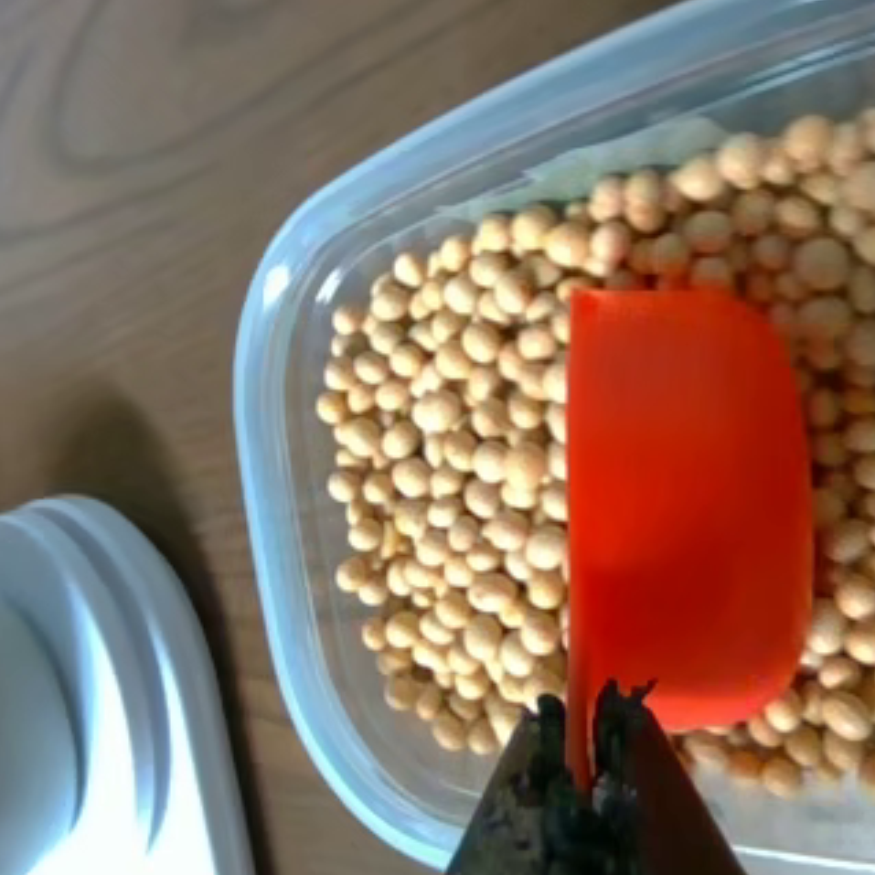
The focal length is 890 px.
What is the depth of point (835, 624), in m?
0.127
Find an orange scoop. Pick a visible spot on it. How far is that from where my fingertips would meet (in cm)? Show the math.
Where the fingertips would meet: pixel (559, 788), depth ≈ 9.5 cm
Orange scoop: pixel (689, 448), depth ≈ 11.3 cm
Ahead = object depth - fingertip depth = 11.3 - 9.5 = 1.8 cm
Right of the fingertips ≈ 1.6 cm
Down from the fingertips ≈ -3.7 cm
Straight-line distance = √(ahead² + right² + down²) = √(1.8² + 1.6² + (-3.7)²) = 4.4 cm
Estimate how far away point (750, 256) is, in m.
0.128
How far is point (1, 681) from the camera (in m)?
0.278
